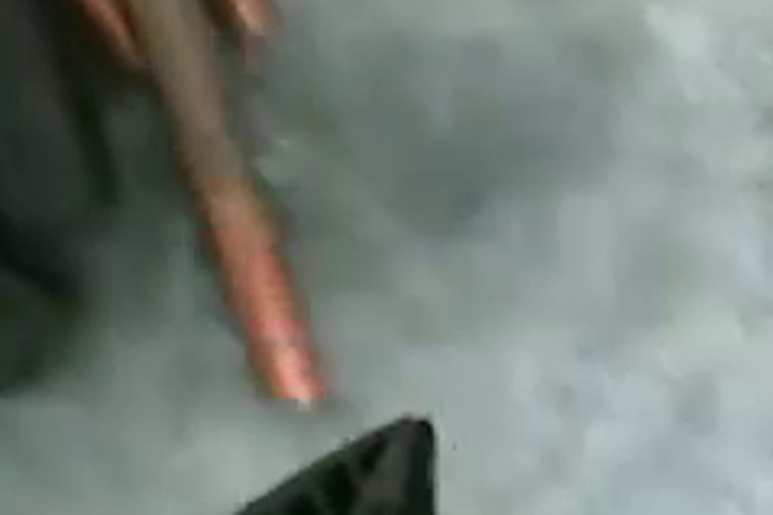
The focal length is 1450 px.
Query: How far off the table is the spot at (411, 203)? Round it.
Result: Measured up from the table, the spot at (411, 203) is at 0 cm.
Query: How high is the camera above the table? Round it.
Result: The camera is 21 cm above the table.
